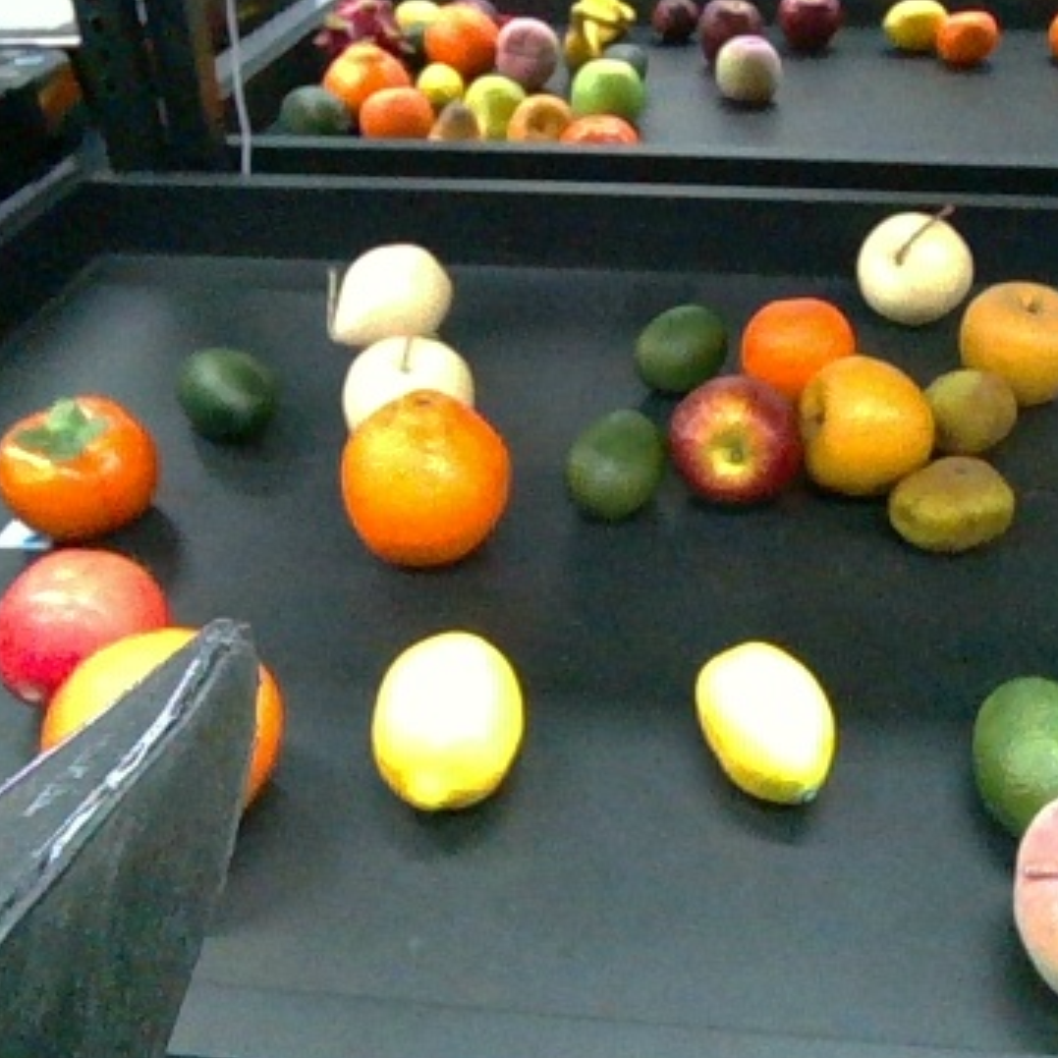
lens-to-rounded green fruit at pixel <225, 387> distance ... 0.789 m
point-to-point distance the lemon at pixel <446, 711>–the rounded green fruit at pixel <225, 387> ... 0.353 m
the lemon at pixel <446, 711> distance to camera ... 0.532 m
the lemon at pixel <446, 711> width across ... 0.069 m
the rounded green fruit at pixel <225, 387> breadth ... 0.066 m
